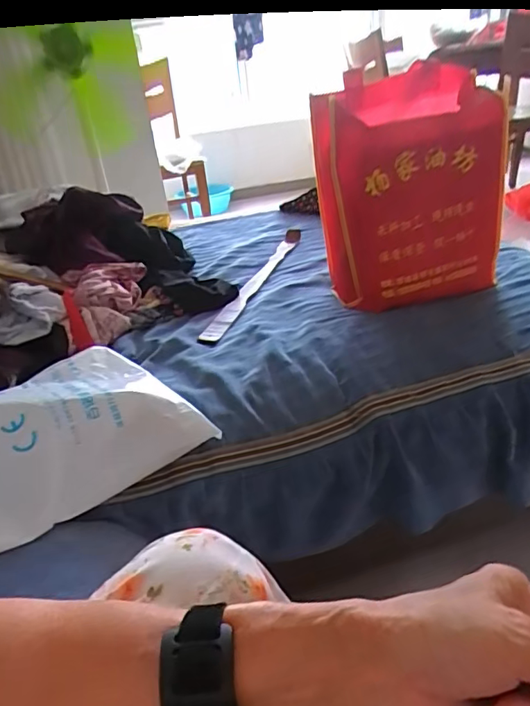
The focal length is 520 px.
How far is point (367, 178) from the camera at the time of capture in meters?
0.726

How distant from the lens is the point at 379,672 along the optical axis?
0.232 m

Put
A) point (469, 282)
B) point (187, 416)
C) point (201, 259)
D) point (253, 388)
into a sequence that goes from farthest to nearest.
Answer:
1. point (201, 259)
2. point (469, 282)
3. point (253, 388)
4. point (187, 416)

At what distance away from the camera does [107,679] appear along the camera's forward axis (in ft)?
0.819

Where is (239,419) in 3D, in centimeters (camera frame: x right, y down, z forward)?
(-3.1, 8.1, 62.3)

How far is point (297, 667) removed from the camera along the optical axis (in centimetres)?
24.2

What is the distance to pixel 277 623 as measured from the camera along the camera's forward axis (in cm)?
25.5

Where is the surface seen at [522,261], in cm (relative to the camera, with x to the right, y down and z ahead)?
(45.2, -16.2, 90.8)

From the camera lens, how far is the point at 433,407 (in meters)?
0.636

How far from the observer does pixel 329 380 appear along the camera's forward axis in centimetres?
66.5

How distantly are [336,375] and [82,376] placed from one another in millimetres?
317

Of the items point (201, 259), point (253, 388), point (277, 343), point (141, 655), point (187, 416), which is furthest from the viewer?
point (201, 259)

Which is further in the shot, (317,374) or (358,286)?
(358,286)

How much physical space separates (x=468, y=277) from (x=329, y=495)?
0.429m

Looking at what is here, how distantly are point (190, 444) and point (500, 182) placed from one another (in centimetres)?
60.7

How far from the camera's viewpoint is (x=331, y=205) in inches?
33.27

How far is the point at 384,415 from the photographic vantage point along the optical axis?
61.9 centimetres

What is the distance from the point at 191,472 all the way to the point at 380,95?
2.012ft

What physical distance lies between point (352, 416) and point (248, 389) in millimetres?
133

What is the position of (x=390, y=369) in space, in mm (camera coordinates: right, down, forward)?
(160, 22, 657)

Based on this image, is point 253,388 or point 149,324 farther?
point 149,324

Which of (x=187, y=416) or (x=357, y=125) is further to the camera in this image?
(x=357, y=125)

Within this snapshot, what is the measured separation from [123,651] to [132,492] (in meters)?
0.311
